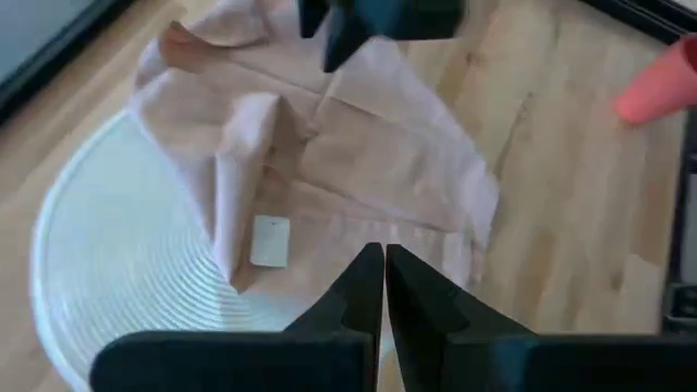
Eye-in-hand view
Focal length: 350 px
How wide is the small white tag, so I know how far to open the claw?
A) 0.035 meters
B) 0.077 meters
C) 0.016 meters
A) 0.035 meters
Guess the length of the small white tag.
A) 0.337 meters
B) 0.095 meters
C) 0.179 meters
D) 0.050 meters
D) 0.050 meters
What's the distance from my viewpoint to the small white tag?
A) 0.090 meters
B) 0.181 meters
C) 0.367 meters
C) 0.367 meters
